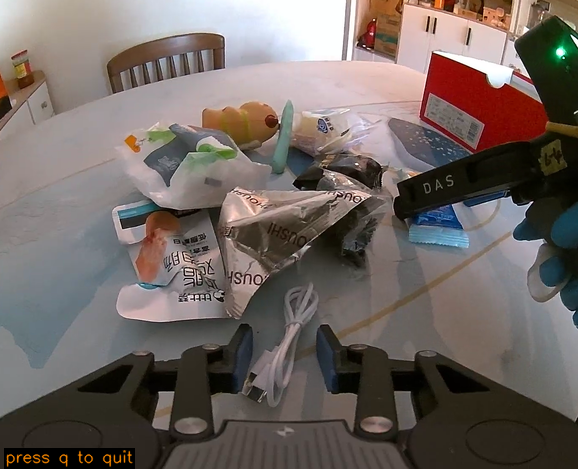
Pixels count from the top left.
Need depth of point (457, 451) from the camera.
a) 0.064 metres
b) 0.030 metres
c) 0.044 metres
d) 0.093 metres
c
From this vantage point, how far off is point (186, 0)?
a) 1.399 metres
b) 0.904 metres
b
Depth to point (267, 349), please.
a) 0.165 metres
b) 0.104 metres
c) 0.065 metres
a
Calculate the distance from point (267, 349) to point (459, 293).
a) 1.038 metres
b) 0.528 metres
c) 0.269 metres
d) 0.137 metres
d
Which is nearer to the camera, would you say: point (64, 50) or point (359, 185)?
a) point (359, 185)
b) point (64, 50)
a
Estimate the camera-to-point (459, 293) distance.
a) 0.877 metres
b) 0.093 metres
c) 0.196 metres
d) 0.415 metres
c
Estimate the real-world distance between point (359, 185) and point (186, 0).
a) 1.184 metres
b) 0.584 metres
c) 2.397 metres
a
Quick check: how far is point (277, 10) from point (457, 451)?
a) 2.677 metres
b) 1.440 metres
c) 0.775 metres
b
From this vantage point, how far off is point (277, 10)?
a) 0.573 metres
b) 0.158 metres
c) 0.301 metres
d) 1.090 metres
d
